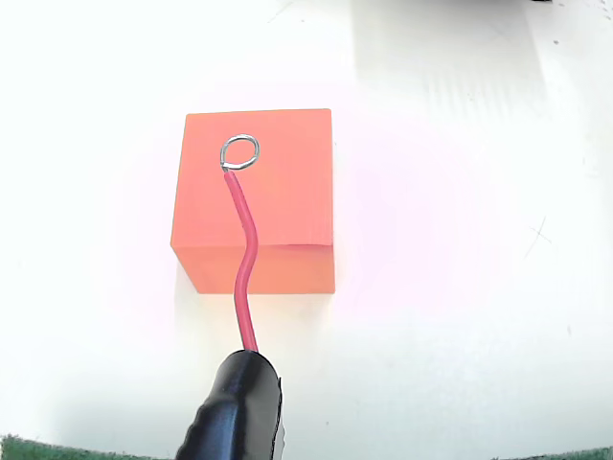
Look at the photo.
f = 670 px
What's the depth of the cube in this frame? Report lengths in centimeters.
21.3 cm
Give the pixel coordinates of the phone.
Phone not found
